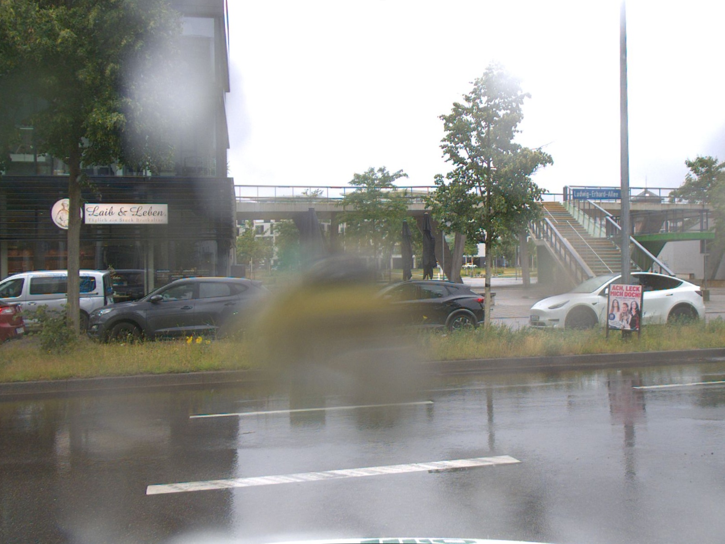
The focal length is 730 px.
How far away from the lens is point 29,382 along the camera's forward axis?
11292 millimetres

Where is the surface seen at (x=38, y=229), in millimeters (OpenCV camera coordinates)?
(-14123, -1762, 32268)

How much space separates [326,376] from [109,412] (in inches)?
136

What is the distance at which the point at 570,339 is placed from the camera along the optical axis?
46.4ft

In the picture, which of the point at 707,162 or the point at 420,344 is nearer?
the point at 420,344

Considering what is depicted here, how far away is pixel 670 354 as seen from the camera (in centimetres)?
1368

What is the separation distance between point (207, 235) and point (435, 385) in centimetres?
1712

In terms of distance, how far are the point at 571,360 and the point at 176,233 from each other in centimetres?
1874

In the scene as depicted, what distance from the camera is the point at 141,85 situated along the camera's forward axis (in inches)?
559

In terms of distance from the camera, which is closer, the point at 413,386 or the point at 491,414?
the point at 413,386

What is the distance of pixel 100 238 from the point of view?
27.5 meters

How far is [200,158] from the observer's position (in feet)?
108

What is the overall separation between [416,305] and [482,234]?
2.88 m

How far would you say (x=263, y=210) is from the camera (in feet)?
172

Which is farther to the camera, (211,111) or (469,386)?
(211,111)

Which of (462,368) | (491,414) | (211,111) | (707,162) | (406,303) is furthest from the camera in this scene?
(707,162)

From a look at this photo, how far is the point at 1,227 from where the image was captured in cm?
2679

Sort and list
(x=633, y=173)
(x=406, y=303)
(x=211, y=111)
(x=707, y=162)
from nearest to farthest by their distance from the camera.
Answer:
(x=633, y=173) → (x=406, y=303) → (x=211, y=111) → (x=707, y=162)

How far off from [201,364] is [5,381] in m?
2.93

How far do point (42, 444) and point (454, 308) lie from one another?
9650 millimetres

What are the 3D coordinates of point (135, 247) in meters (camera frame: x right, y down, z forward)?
(-10.58, -1.09, 34.34)

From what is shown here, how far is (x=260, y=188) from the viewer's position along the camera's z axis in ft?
172

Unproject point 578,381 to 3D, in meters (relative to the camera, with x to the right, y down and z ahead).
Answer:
(4.02, 1.93, 13.55)
